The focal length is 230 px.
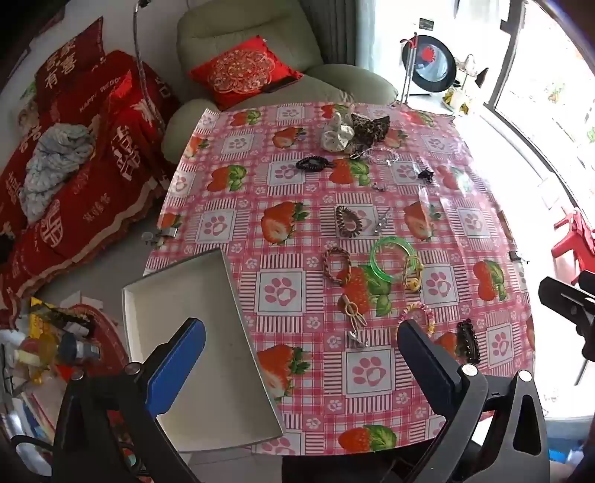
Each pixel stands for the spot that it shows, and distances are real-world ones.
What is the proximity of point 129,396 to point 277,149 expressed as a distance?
0.517 metres

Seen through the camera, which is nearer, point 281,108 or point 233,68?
point 281,108

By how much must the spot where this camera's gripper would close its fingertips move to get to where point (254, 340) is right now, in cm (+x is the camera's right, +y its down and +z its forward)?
(-6.7, 9.1, 18.3)

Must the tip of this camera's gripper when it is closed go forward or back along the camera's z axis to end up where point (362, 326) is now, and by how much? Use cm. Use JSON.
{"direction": "forward", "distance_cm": 17.9}

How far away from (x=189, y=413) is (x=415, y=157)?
0.665 metres

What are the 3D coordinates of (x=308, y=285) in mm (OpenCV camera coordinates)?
(12, 47, 344)

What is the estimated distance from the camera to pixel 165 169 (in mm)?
866

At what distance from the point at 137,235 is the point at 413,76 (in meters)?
2.179

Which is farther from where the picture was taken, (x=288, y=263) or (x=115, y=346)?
(x=115, y=346)

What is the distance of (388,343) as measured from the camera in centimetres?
29.5

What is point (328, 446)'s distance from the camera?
9.34 inches

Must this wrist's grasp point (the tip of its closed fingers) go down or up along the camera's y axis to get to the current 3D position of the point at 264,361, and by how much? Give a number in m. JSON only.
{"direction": "down", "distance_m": 0.118}

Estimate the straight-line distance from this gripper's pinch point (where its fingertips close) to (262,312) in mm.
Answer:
214

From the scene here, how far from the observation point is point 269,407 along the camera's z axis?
26.5 centimetres

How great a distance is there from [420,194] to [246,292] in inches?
14.63

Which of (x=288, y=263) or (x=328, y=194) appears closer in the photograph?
(x=288, y=263)

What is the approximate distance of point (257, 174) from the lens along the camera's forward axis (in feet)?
1.478

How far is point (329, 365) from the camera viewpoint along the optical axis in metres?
0.292

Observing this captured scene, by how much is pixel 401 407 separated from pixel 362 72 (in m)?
1.164

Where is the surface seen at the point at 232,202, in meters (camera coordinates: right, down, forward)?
(-0.132, -0.100, 0.424)

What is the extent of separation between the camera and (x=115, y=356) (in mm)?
487

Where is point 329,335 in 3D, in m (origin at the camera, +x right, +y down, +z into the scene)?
(0.042, 0.115, 0.309)

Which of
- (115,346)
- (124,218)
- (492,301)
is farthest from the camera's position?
(124,218)

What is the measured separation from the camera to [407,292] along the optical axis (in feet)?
1.066

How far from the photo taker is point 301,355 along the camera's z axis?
0.300 m

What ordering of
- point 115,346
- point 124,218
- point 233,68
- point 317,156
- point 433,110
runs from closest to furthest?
point 317,156
point 115,346
point 233,68
point 124,218
point 433,110

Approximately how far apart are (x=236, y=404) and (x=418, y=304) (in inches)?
12.07
